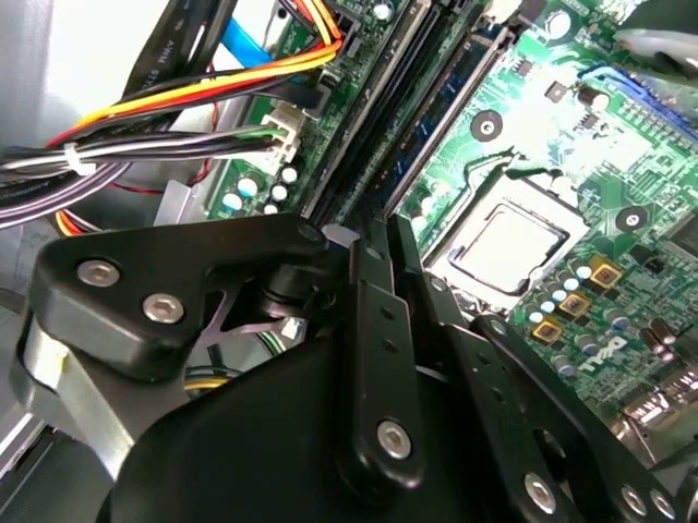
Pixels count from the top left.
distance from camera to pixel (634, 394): 22.8 centimeters
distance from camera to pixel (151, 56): 10.7 centimeters
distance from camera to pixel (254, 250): 9.6 centimeters
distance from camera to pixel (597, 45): 14.6 centimeters
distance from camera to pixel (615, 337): 21.0 centimeters
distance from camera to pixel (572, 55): 14.8 centimeters
